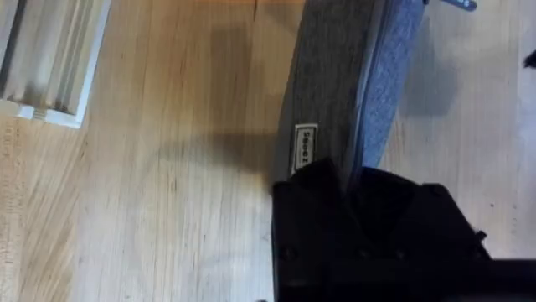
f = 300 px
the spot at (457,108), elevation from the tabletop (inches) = 0.0
